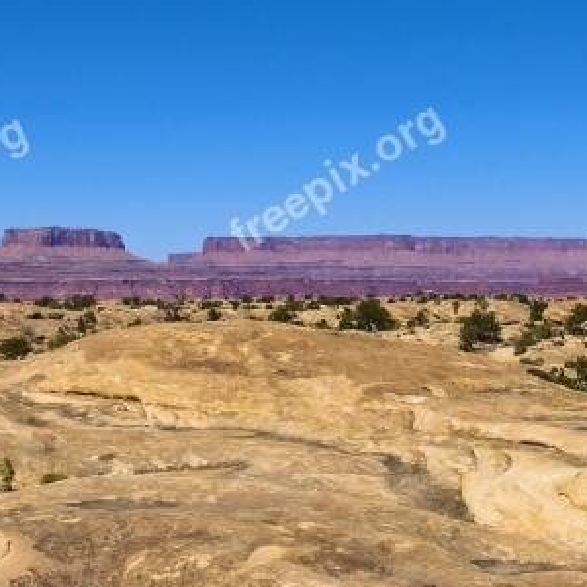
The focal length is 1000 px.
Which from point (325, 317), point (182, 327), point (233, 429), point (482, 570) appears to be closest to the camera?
point (482, 570)

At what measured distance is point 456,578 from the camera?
29.8 ft

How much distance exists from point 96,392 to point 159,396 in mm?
1099

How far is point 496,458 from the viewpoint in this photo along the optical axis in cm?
1309

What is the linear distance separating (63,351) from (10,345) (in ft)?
35.2

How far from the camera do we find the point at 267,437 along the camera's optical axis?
49.1 feet

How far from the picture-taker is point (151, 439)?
47.7 ft

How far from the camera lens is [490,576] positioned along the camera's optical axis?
367 inches

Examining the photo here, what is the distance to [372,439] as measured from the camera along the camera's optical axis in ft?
48.8

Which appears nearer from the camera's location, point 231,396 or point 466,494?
point 466,494

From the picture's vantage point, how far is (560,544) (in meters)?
11.3

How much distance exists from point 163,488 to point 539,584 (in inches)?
186

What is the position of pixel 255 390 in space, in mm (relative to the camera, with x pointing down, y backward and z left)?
(1571, -16466, 600)

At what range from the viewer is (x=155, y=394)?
16.5 metres

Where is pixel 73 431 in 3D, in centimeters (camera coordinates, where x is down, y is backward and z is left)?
(196, -1476, 311)

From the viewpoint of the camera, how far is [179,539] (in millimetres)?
9813

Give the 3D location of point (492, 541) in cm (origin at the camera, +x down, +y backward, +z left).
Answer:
(268, -1080, -215)

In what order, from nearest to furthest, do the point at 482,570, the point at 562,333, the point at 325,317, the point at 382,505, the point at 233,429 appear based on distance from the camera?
1. the point at 482,570
2. the point at 382,505
3. the point at 233,429
4. the point at 562,333
5. the point at 325,317

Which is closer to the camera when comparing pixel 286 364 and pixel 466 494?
pixel 466 494

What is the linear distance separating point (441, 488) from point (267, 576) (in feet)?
15.2

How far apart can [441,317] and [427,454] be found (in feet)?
152

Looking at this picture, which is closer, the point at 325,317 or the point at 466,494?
the point at 466,494

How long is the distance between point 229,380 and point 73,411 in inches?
97.8
